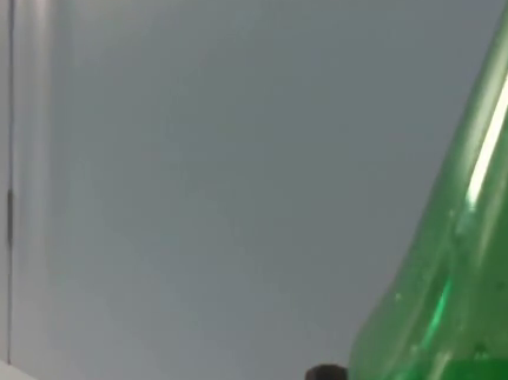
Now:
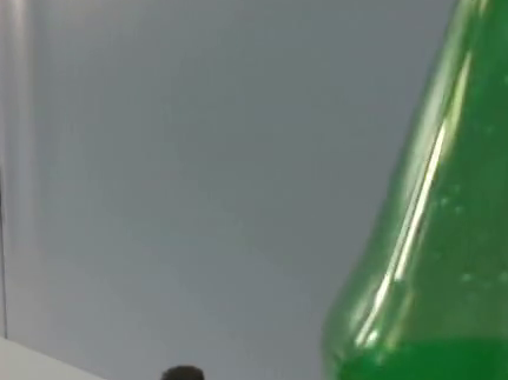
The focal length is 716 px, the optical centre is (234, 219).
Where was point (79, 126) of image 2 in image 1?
[93, 163]
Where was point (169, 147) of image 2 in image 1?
[181, 193]
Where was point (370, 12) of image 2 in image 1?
[389, 83]
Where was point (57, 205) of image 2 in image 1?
[67, 237]
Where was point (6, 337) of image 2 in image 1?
[9, 362]
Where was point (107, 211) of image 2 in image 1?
[117, 248]
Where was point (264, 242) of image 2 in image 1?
[272, 296]
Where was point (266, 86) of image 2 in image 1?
[282, 144]
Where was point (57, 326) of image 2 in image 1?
[60, 356]
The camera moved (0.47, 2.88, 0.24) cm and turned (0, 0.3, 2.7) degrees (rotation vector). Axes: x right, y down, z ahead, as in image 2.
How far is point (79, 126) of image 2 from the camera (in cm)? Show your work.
Same point in image 1: (93, 163)
Lens distortion: small
Without the rotation = (93, 163) rotated by (0, -0.3, -2.7) degrees = (87, 170)
Shift in y = 170 - 126 = 44 px
Pixels from centre = 170 - 219 = -49 px
Depth = (focal length * move down - pixels from centre * move ahead) / shift = (716 * 2.88 - (-49) * 0.24) / 44 = (2062.08 - (-11.76)) / 44 = 2073.84 / 44 = 47.1 cm
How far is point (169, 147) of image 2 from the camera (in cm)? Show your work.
Same point in image 1: (181, 193)
Lens distortion: small
Without the rotation = (181, 193) rotated by (0, -0.3, -2.7) degrees = (176, 196)
Shift in y = 196 - 147 = 49 px
Pixels from centre = 196 - 219 = -23 px
Depth = (focal length * move down - pixels from centre * move ahead) / shift = (716 * 2.88 - (-23) * 0.24) / 49 = (2062.08 - (-5.52)) / 49 = 2067.6 / 49 = 42.2 cm
